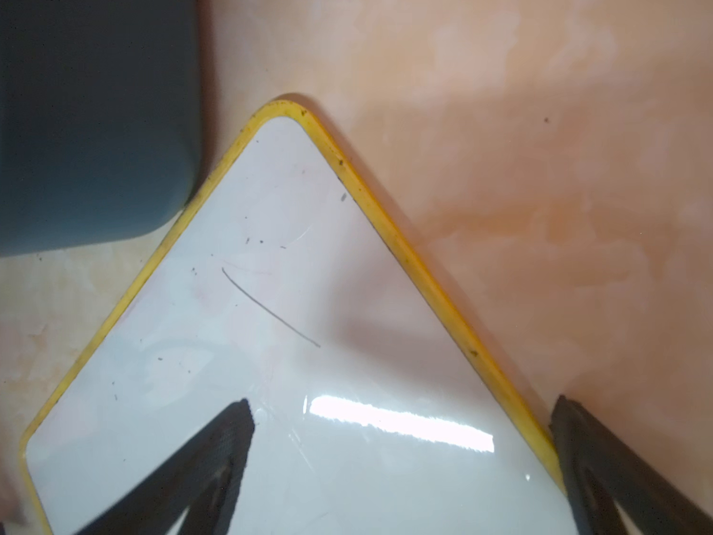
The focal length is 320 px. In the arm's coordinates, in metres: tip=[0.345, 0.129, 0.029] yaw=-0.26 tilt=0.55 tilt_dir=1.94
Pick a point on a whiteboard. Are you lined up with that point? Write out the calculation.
Whiteboard: at (278, 312)
Where the gripper would land: (418, 393)
Gap right in the image: about -0.061 m
Gap up in the image: about 0.023 m
Image right, in the arm's axes = (cos(yaw), sin(yaw)) = (cos(-0.26), sin(-0.26)) = (0.966, -0.257)
Image up, in the arm's axes = (-sin(yaw), cos(yaw)) = (0.257, 0.966)
Move = gap right * image right + gap up * image up = -0.061 * (0.966, -0.257) + 0.023 * (0.257, 0.966) = (-0.053, 0.038) m
New position = tip + move = (0.345, 0.129) + (-0.053, 0.038) = (0.292, 0.167) m
Distance to move = sqrt((-0.053)^2 + 0.038^2) = 0.065 m
Lined up (within 0.02 m)? 0.065 >= 0.02, so no
